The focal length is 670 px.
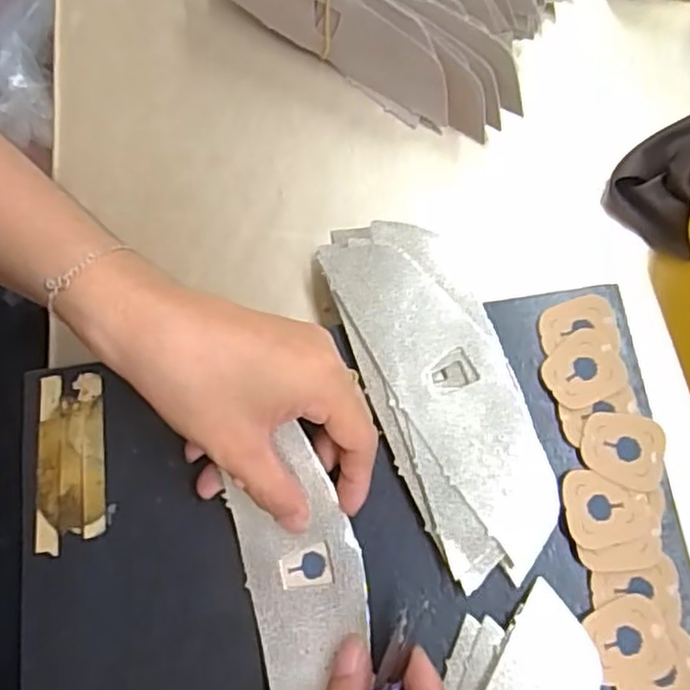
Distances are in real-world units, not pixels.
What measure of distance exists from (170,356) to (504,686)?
0.196 m

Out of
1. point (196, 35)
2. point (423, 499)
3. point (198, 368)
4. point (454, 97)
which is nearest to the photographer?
point (198, 368)

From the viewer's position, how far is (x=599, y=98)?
0.386m

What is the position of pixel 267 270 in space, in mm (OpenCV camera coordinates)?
(-43, -43, 377)

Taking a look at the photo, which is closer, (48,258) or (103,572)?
(48,258)

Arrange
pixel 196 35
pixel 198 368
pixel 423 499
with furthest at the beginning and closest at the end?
pixel 196 35 > pixel 423 499 > pixel 198 368

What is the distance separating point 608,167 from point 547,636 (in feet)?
0.818

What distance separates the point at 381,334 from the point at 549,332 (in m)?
0.086

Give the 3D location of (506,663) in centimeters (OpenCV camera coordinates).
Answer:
(7.0, 13.5, 30.4)

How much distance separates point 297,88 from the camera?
1.305 ft

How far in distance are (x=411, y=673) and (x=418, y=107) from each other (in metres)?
0.287

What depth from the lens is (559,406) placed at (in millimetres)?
329

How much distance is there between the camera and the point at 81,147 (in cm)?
39.0

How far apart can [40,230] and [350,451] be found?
0.519 ft

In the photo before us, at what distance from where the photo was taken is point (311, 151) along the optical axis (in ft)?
1.277

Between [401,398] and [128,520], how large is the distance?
0.141 m

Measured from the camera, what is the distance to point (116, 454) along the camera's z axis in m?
0.341

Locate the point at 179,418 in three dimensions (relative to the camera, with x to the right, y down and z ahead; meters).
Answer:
(-0.065, 0.028, 0.277)

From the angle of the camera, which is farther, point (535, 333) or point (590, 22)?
point (590, 22)

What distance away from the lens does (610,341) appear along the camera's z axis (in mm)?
331

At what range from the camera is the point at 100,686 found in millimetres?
326

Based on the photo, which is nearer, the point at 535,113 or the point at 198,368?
the point at 198,368

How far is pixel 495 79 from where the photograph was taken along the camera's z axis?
348 millimetres
